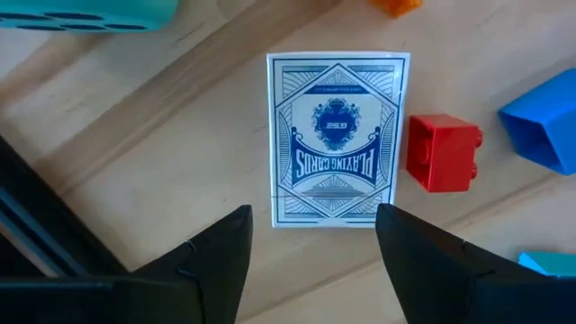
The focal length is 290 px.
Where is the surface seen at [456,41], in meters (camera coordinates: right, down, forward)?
(0.084, -0.062, 0.145)

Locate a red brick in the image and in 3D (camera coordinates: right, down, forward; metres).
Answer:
(443,154), at (0.070, -0.005, 0.133)

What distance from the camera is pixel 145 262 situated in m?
0.196

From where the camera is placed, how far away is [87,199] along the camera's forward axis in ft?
0.600

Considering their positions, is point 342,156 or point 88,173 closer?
point 342,156

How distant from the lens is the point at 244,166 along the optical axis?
0.172 meters

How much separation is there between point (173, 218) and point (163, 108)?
0.069m

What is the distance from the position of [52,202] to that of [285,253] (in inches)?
5.92

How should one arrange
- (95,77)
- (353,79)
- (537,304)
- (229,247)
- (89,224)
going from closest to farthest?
1. (537,304)
2. (229,247)
3. (353,79)
4. (95,77)
5. (89,224)

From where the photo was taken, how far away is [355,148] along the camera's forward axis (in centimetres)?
14.5

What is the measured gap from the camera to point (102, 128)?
0.167 m

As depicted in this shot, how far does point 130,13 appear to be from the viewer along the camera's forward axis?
108 millimetres

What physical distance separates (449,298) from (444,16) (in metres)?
0.134

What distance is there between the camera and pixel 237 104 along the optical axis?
0.160 meters

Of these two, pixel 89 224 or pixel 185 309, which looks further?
pixel 89 224

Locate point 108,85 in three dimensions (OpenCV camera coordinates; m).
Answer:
(-0.100, -0.044, 0.160)

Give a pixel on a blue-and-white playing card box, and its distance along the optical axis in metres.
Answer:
(337, 139), 0.144 metres

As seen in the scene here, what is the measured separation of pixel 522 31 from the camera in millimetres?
143

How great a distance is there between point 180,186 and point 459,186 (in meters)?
0.152
